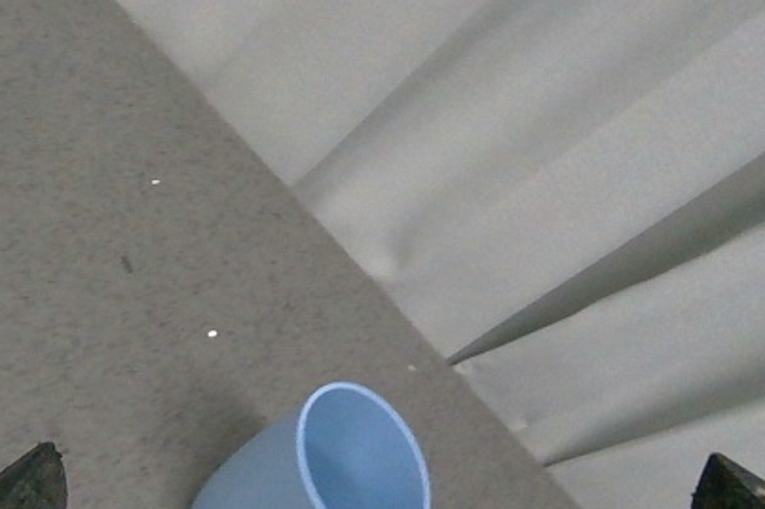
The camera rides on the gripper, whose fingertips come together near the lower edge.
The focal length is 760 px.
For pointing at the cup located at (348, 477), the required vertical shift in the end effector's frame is down.
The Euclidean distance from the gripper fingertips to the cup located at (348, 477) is 11.2 inches.
